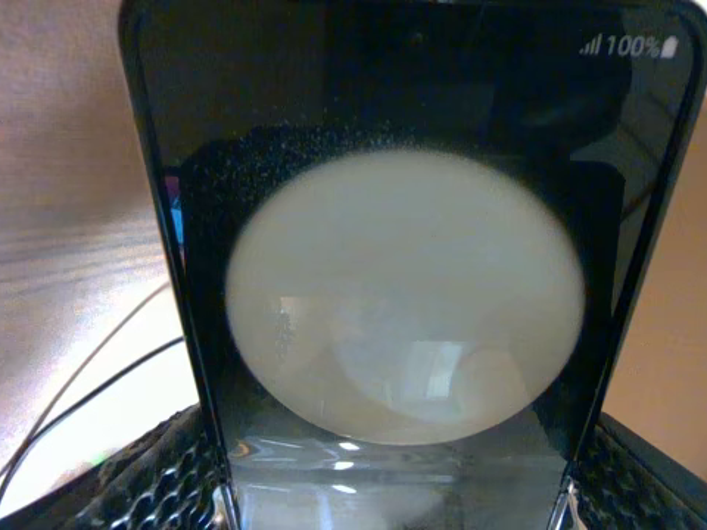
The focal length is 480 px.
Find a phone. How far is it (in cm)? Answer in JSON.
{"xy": [413, 153], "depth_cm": 6.7}
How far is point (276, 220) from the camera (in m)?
0.071
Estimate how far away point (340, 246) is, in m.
0.072
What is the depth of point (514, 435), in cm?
9.0
